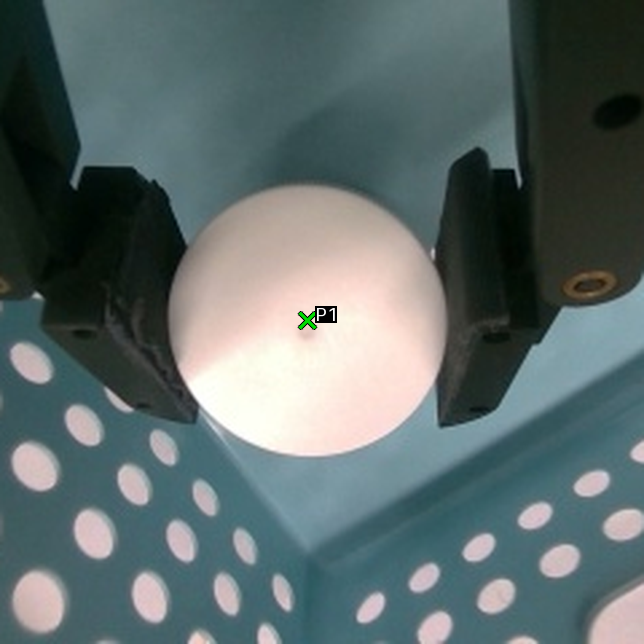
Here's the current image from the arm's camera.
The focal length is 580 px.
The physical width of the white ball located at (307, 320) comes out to 4 centimetres.
